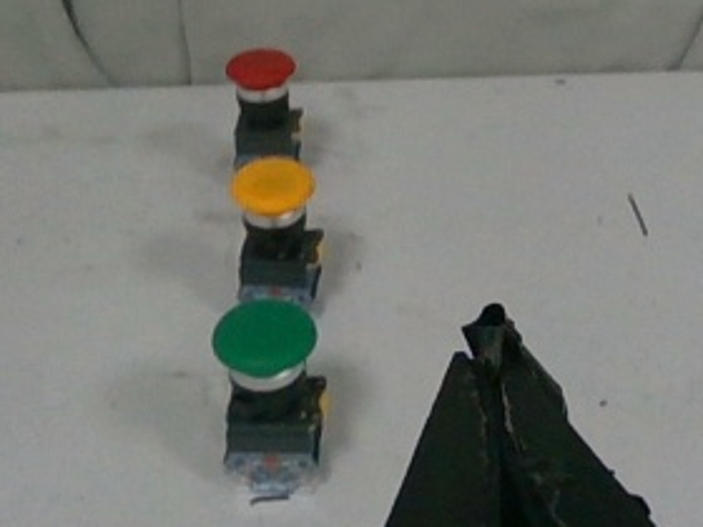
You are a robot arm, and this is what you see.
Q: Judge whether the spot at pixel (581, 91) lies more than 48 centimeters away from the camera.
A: yes
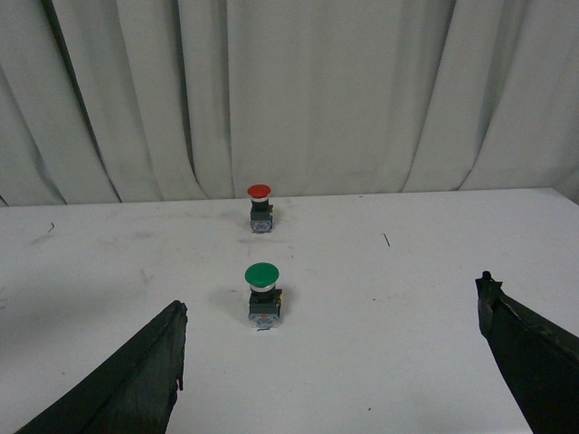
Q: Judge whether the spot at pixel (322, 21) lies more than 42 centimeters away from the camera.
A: yes
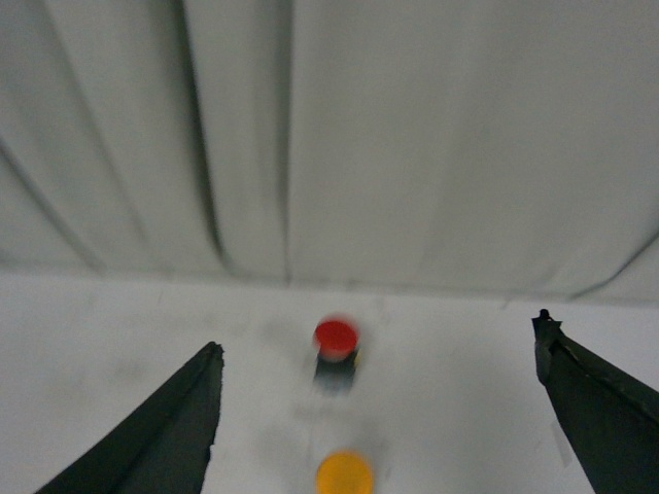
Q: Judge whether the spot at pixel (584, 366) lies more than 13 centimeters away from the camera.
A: no
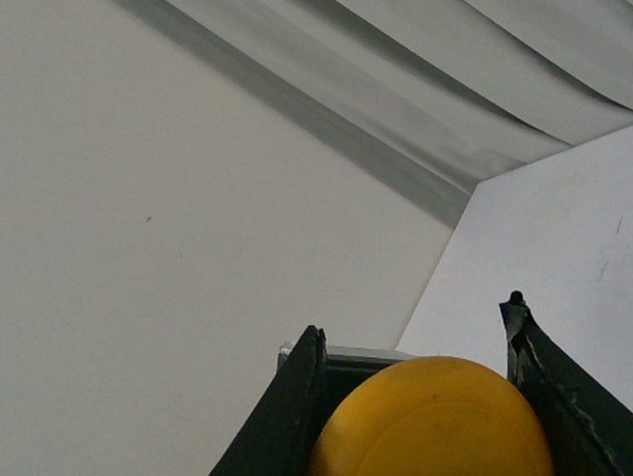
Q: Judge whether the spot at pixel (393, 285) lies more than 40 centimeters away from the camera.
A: yes
